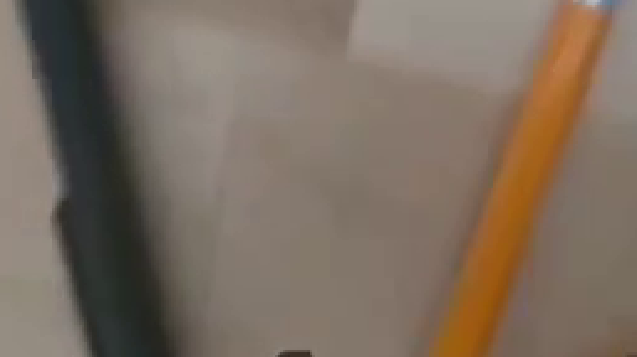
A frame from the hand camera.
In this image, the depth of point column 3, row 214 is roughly 138 mm.
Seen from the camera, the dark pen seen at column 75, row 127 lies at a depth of 130 mm.
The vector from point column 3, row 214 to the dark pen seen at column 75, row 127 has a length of 21 mm.
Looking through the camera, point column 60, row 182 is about 135 mm away.
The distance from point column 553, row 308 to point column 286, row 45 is 57 mm.
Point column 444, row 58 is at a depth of 119 mm.
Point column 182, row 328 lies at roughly 132 mm from the camera.
